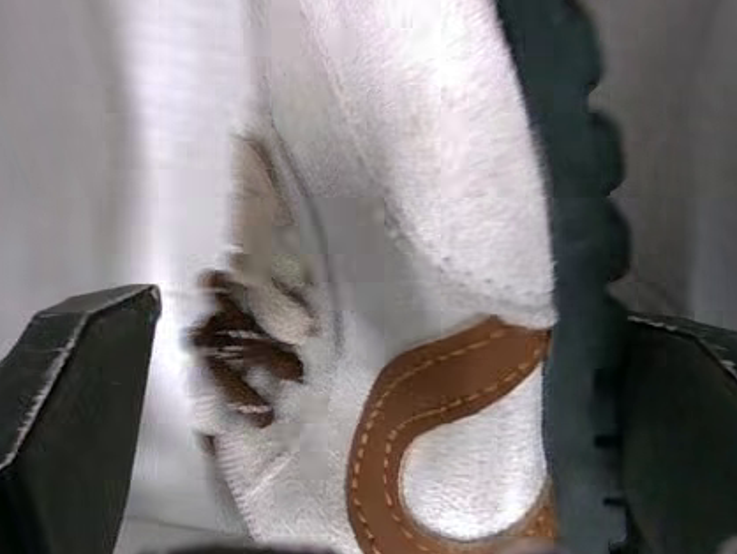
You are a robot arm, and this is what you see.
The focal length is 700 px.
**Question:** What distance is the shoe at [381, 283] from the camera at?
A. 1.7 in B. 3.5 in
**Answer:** B

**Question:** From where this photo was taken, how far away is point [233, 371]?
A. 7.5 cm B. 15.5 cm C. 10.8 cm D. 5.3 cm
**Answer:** C

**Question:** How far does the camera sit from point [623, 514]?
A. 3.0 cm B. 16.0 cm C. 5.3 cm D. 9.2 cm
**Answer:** D

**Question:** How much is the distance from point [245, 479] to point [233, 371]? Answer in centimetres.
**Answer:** 1.7 cm.

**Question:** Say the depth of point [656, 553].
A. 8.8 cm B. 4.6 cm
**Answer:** A

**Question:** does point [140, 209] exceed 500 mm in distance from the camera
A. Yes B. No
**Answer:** B

